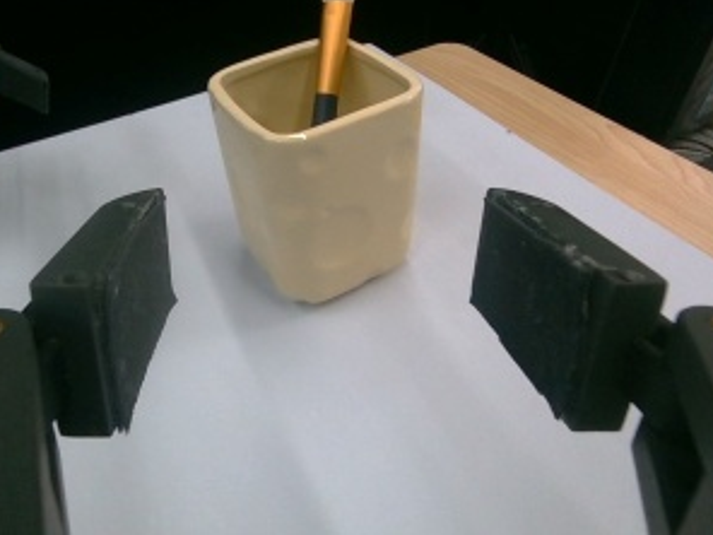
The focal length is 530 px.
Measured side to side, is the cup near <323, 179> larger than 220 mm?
no
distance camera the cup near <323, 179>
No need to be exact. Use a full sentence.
The depth of the cup near <323, 179> is 0.23 m.
